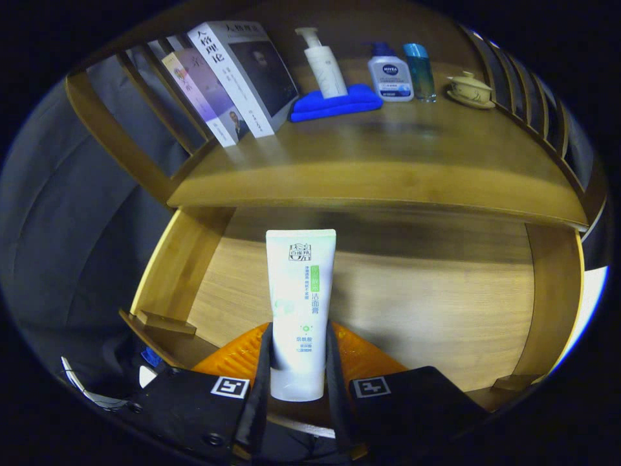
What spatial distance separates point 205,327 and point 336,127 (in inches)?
15.29

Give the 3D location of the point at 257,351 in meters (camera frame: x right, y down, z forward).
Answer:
(-0.028, 0.073, 0.094)

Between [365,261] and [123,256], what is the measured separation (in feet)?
2.479

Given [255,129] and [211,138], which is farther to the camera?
[211,138]

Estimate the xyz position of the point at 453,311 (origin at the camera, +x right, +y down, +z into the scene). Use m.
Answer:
(0.170, 0.103, 0.191)

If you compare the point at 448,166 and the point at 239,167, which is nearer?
the point at 448,166

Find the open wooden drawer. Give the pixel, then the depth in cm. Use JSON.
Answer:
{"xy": [176, 272], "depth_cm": 27.3}

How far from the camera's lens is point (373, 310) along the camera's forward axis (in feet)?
0.734

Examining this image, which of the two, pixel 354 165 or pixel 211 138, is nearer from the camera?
pixel 354 165

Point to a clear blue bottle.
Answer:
(420, 70)

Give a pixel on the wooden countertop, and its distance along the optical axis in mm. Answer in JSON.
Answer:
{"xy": [389, 162], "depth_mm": 176}

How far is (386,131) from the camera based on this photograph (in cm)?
21.0

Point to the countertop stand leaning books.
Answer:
(242, 78)

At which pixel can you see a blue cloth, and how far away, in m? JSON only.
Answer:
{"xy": [337, 103], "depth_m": 0.248}

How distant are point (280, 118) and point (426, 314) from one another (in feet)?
1.200

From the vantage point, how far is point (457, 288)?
8.01 inches

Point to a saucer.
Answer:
(469,102)

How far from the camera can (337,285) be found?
0.255 metres

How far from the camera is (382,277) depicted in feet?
0.796

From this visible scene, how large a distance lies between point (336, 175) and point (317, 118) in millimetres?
164

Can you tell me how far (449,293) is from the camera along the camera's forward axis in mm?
205

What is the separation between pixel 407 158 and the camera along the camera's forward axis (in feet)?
0.567

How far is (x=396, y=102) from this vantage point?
0.256 metres
